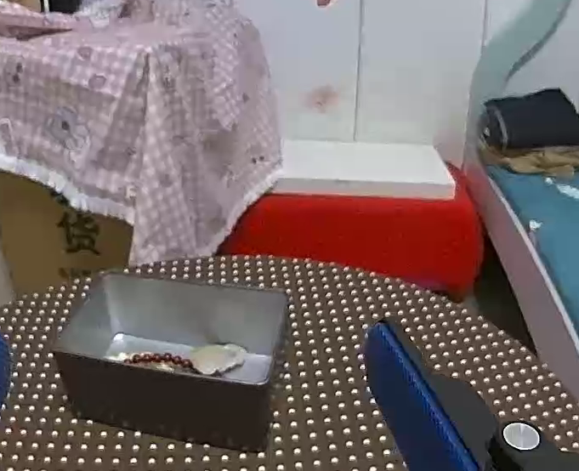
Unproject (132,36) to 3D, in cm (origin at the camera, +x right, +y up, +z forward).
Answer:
(-30.9, 40.3, 97.6)

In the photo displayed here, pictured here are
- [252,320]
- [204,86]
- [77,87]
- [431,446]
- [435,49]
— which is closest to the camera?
[431,446]

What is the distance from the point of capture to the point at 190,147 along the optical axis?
1024mm

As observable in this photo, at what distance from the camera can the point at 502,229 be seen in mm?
1342

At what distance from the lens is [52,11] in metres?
1.274

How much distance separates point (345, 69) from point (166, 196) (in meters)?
0.911

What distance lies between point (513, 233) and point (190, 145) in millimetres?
822

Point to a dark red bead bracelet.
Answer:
(161,359)

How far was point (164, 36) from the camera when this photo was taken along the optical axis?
0.973 metres

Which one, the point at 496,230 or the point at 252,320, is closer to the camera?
the point at 252,320

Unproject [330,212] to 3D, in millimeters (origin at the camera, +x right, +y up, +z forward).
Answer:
(112, 62, 1435)

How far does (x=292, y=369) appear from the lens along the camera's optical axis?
0.400m

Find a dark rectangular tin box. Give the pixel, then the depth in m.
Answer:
(165,402), 0.314 m

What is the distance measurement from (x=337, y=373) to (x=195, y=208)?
71.5cm

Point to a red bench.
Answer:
[362, 228]

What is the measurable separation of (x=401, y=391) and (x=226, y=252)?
4.625ft

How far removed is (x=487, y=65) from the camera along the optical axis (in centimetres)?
153.3

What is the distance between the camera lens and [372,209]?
143.0 cm

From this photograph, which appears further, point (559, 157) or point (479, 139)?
point (479, 139)

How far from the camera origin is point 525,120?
54.75 inches
